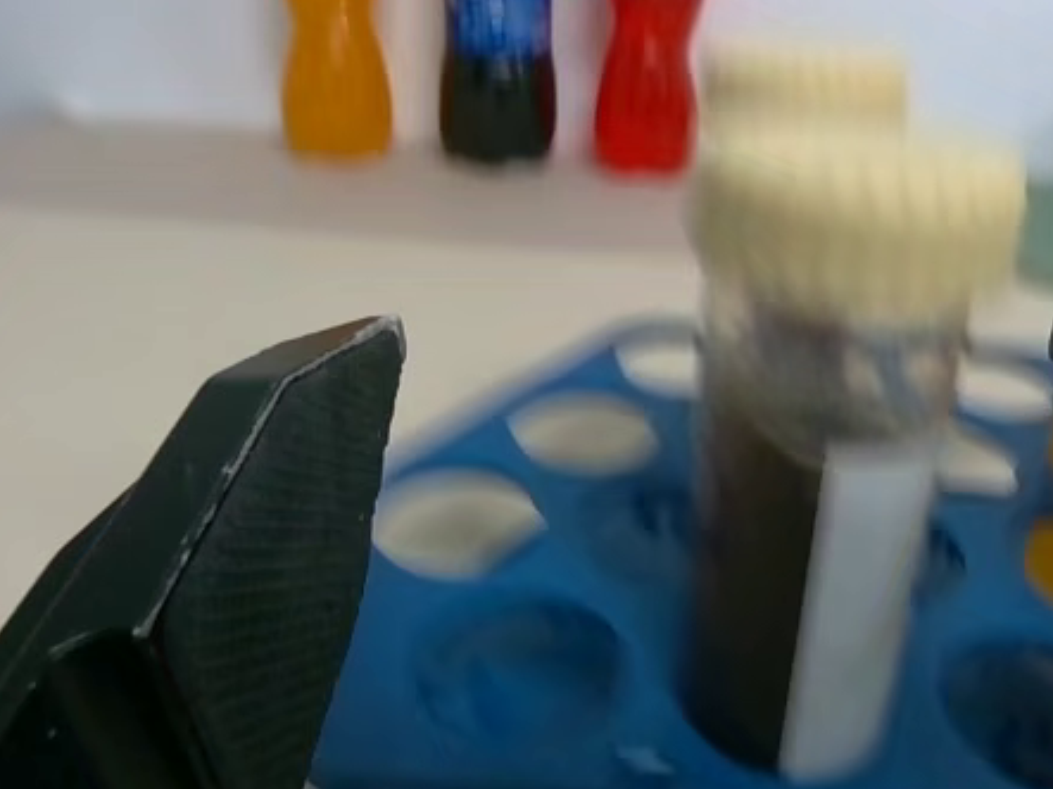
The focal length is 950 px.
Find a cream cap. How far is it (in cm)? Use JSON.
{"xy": [859, 222], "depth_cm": 9.8}
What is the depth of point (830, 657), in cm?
11.5
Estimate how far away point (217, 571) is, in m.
0.063
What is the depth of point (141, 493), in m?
0.065
